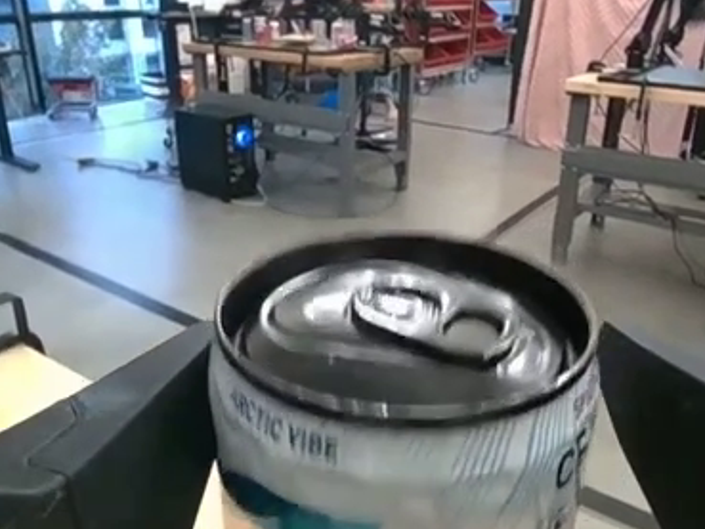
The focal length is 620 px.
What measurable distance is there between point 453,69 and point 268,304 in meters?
6.267

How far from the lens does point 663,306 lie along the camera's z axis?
7.821ft

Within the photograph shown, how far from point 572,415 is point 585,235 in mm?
3159

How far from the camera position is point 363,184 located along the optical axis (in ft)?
12.342

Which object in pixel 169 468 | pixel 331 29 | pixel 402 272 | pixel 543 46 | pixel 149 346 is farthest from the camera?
pixel 543 46

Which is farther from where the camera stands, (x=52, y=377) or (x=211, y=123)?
(x=211, y=123)

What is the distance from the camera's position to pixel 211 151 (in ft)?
11.245

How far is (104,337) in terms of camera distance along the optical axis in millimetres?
2239

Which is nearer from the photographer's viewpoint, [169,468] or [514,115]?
[169,468]

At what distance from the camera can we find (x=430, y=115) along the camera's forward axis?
17.551ft

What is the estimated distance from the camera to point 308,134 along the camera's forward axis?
3751 mm

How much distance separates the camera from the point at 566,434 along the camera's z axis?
7.8 cm

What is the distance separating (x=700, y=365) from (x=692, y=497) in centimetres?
1.8

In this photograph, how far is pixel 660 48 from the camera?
2619 mm

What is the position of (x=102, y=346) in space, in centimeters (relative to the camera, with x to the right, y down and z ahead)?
(-86.8, 28.4, 218.7)

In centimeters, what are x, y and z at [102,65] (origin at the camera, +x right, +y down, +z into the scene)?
(-191.8, -152.8, 476.2)

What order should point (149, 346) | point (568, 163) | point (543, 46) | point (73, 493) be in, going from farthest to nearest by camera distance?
point (543, 46) → point (568, 163) → point (149, 346) → point (73, 493)

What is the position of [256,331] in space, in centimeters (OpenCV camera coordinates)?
(-1.4, 0.9, 9.0)

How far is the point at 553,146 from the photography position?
4514 mm

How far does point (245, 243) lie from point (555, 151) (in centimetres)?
258.6

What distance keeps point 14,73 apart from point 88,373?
3.279 metres

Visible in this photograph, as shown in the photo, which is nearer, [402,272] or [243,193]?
[402,272]

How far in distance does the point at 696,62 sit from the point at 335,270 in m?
3.148
